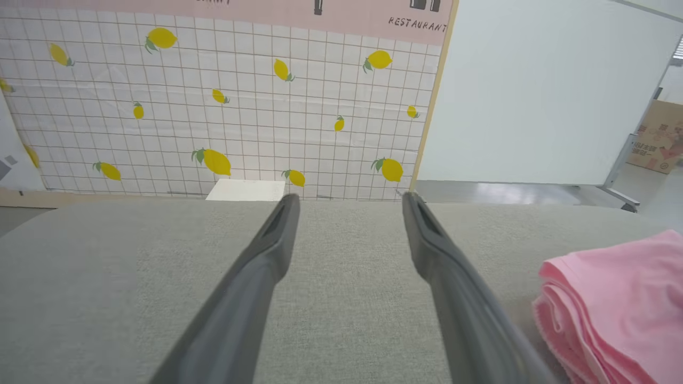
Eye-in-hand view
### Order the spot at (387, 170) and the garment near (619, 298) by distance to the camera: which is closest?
the garment near (619, 298)

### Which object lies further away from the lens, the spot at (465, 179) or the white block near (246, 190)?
the spot at (465, 179)

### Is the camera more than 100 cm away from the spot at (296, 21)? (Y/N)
N

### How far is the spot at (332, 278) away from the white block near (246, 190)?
around 64.0 cm

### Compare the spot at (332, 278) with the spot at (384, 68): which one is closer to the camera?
the spot at (332, 278)

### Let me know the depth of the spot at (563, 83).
around 100.4 cm

